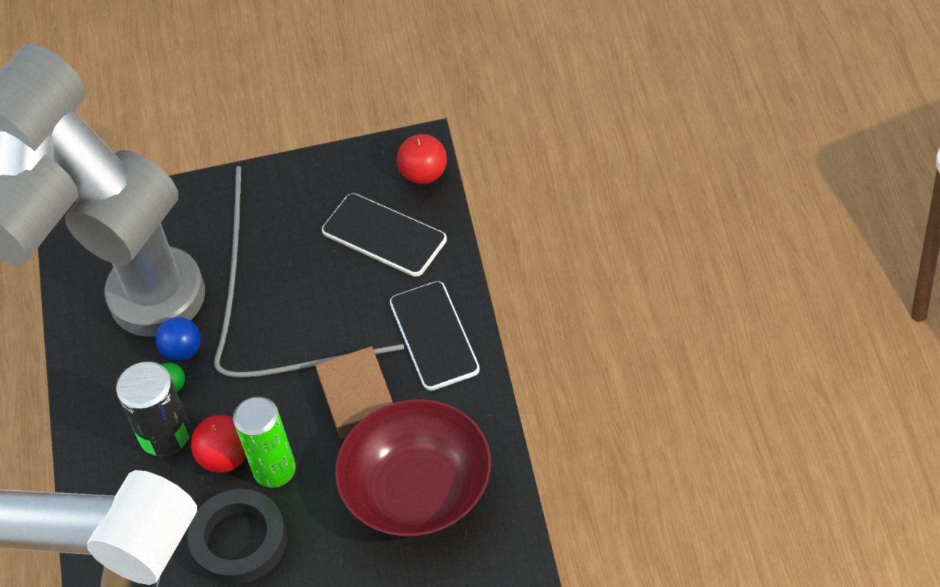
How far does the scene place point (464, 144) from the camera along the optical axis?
3725 mm

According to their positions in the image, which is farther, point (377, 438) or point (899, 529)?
point (899, 529)

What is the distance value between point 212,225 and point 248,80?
138.0cm

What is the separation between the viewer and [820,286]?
11.335 ft

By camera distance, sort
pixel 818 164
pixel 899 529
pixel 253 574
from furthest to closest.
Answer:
1. pixel 818 164
2. pixel 899 529
3. pixel 253 574

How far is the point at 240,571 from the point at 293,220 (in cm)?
53.5

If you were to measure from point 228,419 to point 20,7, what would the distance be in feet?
6.684

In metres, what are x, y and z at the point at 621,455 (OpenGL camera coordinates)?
(0.265, -0.283, -3.290)

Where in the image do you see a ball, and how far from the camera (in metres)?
(178, 339), 2.379 metres

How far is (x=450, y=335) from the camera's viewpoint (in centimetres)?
239.7

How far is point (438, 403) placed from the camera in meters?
2.286

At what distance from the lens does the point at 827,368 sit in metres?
3.353

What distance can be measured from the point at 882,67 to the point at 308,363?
1776 millimetres

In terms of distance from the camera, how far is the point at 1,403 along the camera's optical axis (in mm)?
3472

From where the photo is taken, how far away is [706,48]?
150.06 inches

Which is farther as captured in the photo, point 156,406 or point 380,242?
point 380,242

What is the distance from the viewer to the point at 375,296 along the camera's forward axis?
2452 mm

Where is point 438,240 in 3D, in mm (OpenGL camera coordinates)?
(-42, 70, -2485)
